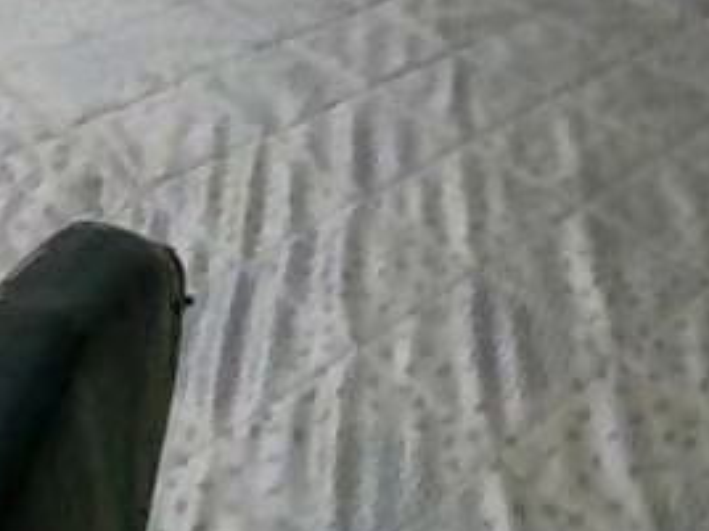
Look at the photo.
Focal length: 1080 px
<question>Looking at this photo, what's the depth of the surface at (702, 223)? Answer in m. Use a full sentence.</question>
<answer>The range from the camera to the surface at (702, 223) is 0.677 m.</answer>
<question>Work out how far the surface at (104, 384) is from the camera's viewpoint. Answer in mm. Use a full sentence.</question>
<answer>The z-distance from the camera to the surface at (104, 384) is 81 mm.</answer>
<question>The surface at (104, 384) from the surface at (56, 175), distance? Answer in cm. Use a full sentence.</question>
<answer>The segment joining the surface at (104, 384) and the surface at (56, 175) has a length of 65.5 cm.</answer>
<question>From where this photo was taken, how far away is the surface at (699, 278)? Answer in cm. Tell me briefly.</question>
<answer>The surface at (699, 278) sits 63.8 cm from the camera.</answer>
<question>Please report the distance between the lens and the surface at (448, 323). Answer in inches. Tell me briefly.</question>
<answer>The depth of the surface at (448, 323) is 23.9 in.</answer>
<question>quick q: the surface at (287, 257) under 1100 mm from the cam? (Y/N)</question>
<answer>Y</answer>
